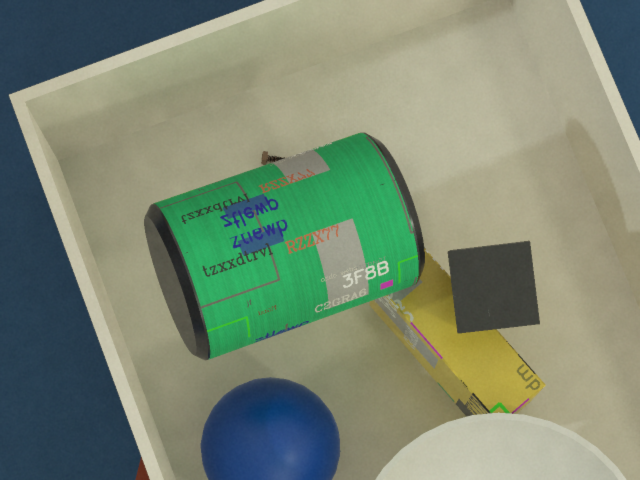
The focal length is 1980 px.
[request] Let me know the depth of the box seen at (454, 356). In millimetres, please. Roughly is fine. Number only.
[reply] 925
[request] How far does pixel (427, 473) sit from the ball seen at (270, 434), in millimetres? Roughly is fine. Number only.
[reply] 76
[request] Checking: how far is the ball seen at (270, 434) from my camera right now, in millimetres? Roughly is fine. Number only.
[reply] 918
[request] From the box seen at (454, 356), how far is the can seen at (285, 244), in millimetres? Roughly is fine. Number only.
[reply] 114
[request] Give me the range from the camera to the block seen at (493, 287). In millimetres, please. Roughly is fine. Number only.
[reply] 888
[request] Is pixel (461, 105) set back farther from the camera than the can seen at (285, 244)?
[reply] yep
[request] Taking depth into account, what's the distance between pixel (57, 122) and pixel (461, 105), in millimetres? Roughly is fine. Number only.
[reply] 212
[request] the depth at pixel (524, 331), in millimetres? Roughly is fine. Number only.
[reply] 1002
